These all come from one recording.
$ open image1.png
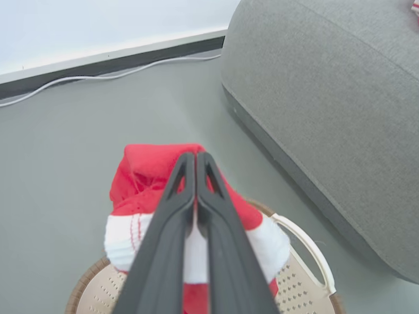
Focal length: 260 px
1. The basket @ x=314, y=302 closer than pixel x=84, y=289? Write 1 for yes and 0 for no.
0
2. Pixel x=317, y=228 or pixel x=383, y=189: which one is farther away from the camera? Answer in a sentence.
In this photo, of pixel x=317, y=228 and pixel x=383, y=189, the more distant one is pixel x=317, y=228.
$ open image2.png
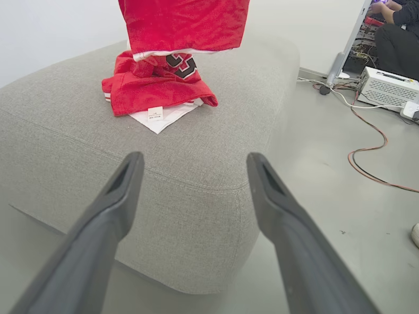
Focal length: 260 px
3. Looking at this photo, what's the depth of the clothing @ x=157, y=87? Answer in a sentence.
The camera sees the clothing @ x=157, y=87 at a depth of 42.4 centimetres.
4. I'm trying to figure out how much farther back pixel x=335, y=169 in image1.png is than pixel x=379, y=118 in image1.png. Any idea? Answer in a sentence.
Pixel x=335, y=169 in image1.png is more remote from the camera than pixel x=379, y=118 in image1.png by 7.7 centimetres.
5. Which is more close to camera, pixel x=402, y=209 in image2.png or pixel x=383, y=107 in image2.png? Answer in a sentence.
Comparing how far pixel x=402, y=209 in image2.png and pixel x=383, y=107 in image2.png are from the camera, the nearer is pixel x=402, y=209 in image2.png.
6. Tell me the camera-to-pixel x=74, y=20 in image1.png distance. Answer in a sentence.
Relative to the camera, pixel x=74, y=20 in image1.png sits at a depth of 54.0 centimetres.
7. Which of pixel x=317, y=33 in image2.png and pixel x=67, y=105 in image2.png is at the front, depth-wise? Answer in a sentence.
Pixel x=317, y=33 in image2.png and pixel x=67, y=105 in image2.png differ in depth, and the closer of them is pixel x=67, y=105 in image2.png.
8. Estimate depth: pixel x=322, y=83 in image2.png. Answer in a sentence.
Pixel x=322, y=83 in image2.png sits 158.8 centimetres from the camera.
